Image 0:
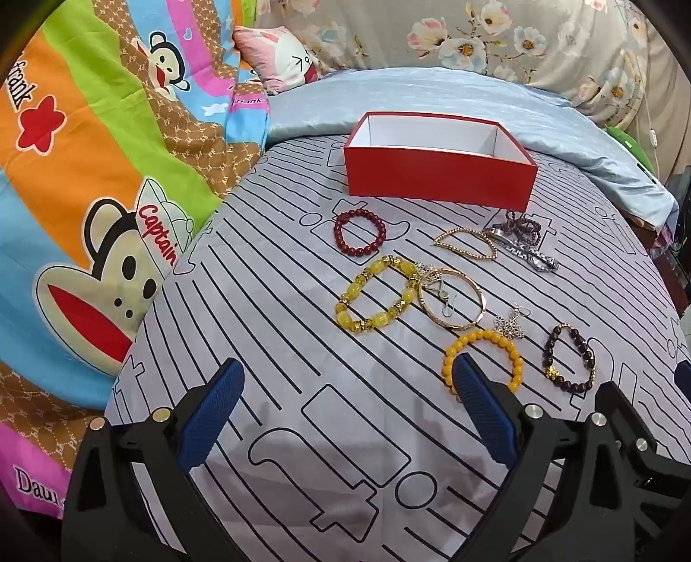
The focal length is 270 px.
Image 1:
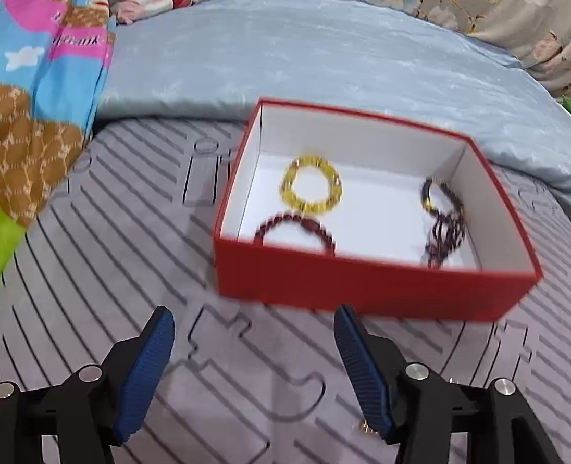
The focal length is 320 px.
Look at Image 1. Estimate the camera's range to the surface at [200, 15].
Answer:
66.3 centimeters
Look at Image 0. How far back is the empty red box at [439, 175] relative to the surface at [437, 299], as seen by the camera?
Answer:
5.8 centimeters
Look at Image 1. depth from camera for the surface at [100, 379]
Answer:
6.6 centimeters
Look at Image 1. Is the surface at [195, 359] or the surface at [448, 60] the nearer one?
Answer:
The surface at [195, 359]
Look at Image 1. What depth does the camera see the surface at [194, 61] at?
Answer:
42.2 centimeters
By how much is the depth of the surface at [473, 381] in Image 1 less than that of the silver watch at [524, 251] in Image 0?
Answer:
4.3 centimeters
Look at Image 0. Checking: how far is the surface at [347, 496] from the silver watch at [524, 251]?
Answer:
26.7 centimeters
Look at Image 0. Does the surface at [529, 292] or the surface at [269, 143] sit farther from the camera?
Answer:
The surface at [269, 143]
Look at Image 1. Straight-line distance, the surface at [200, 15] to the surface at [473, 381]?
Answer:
88.6 centimeters
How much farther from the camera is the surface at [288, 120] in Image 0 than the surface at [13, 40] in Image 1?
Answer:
21.9 centimeters
